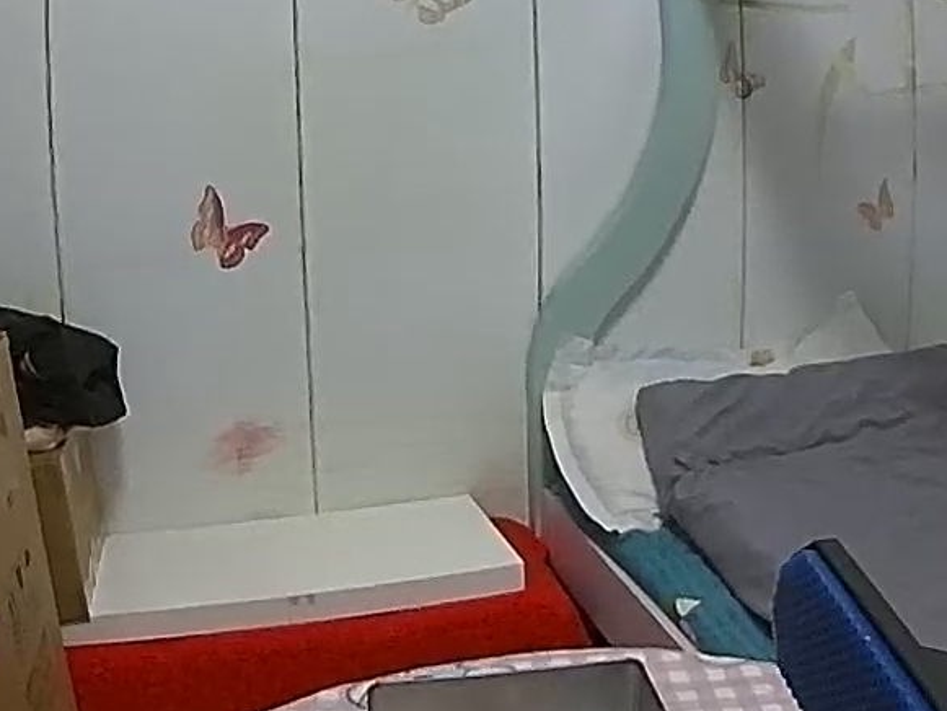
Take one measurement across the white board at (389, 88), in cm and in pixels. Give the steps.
Actual size ≈ 38.3 cm
Edges: (302, 90), (533, 86)
Size in pixels = √((533 − 302)² + (90 − 86)²) = 231 px
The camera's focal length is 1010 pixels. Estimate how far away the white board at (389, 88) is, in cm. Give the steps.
Depth = focal length × actual size ÷ size in pixels = 1010 × 38.3 ÷ 231 = 167.5 cm
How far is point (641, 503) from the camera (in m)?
1.453
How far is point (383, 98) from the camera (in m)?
1.617
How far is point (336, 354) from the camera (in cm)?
166.6
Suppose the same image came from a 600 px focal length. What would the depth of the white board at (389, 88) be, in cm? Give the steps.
Depth = focal length × actual size ÷ size in pixels = 600 × 38.3 ÷ 231 = 99.5 cm
